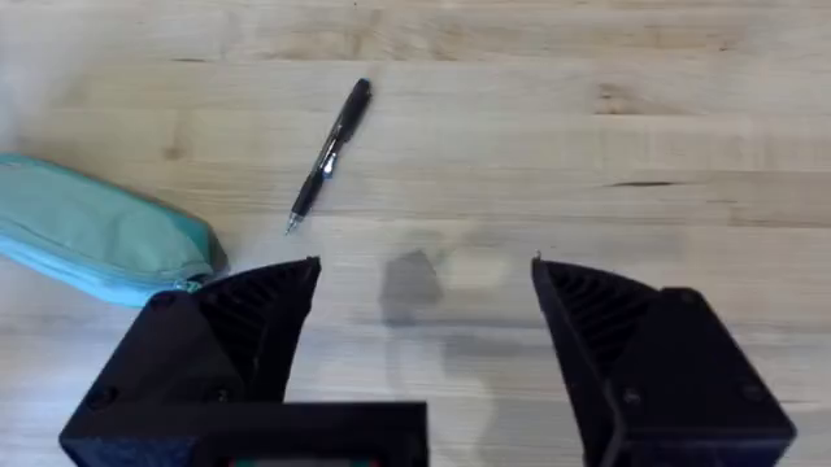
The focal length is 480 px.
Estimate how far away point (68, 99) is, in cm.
42.6
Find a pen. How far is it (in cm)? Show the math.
Location: (329, 152)
Edge pixels: (293, 228), (368, 80)
Size in the image = sqrt((368 - 293)**2 + (228 - 80)**2) = 166 px
Actual size ~ 14.2 cm
Depth = focal length * actual size / size in the image = 480 * 14.2 / 166 = 41.1 cm
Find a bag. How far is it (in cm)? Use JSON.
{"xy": [104, 234], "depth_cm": 33.8}
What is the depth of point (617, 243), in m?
0.391
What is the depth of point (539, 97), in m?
0.402
